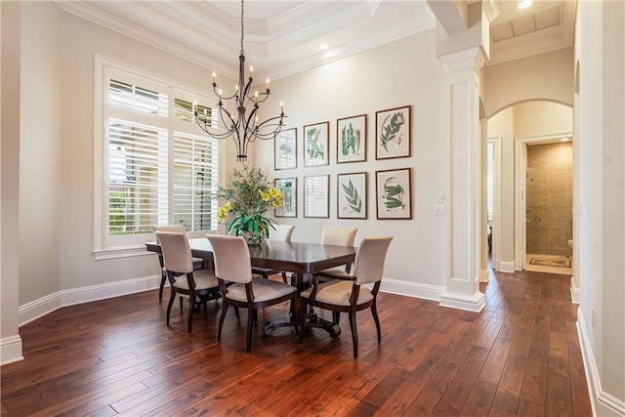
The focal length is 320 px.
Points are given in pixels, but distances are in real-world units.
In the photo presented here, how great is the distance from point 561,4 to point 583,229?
286cm

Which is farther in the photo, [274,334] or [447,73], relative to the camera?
[447,73]

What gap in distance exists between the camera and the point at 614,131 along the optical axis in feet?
5.28

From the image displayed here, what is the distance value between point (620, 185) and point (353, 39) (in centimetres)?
385

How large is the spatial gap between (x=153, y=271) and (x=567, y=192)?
29.5 feet

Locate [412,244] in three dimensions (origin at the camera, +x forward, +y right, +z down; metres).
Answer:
(4.18, 1.31, 0.47)

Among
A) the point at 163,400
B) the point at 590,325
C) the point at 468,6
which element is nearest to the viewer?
the point at 163,400

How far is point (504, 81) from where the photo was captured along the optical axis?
4727 millimetres

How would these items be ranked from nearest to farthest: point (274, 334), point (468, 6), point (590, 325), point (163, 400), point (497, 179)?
point (163, 400) → point (590, 325) → point (274, 334) → point (468, 6) → point (497, 179)

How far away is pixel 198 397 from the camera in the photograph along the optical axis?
191 cm

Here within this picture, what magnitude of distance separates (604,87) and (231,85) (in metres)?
5.17

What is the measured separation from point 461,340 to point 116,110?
4.68 metres

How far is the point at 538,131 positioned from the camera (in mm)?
6078

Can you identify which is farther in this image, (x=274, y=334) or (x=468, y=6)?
(x=468, y=6)

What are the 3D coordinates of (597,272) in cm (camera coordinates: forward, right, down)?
(191, 170, 39)

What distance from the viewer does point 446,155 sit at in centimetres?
381

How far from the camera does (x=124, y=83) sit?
4.20 m

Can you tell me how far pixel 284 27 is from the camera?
15.0ft

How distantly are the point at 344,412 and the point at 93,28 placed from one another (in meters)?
4.86

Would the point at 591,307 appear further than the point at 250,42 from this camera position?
No

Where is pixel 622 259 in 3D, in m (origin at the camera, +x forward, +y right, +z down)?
(1.58, 1.53, 0.25)

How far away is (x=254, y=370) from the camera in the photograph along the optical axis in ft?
7.36

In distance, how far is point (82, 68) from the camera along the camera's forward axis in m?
3.81
